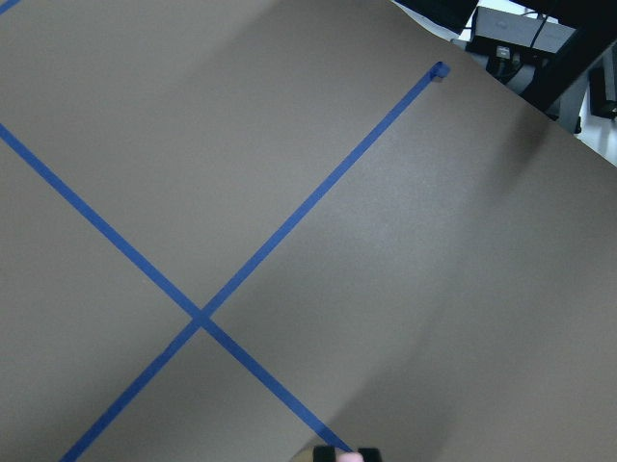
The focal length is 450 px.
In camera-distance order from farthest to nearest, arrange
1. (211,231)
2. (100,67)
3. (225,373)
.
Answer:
(100,67) > (211,231) > (225,373)

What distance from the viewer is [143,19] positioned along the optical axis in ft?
1.619

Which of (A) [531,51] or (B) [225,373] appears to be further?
(A) [531,51]

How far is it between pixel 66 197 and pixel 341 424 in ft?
1.098

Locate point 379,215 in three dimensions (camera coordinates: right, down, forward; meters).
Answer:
(0.069, -0.014, 0.445)

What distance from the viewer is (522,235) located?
447 mm

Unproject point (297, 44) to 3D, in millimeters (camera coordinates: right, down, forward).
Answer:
(-14, -206, 495)

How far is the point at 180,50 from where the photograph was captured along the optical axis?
1.590 ft

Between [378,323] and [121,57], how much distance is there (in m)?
0.386

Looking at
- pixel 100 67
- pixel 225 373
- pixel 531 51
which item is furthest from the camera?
pixel 531 51

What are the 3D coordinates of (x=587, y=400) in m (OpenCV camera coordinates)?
(0.253, 0.157, 0.405)

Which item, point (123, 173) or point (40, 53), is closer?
point (123, 173)

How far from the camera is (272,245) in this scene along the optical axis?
43.0 centimetres

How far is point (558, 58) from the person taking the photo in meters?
0.448

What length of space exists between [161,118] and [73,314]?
209 millimetres

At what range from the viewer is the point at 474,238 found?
0.443 m

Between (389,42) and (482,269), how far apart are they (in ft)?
0.887

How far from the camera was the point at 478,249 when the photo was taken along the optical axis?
0.440m

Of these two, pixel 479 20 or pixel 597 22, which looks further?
pixel 479 20

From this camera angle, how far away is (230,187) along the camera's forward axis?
1.457 feet

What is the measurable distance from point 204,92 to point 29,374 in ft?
1.030

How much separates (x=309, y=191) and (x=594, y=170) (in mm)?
304

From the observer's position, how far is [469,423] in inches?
15.51
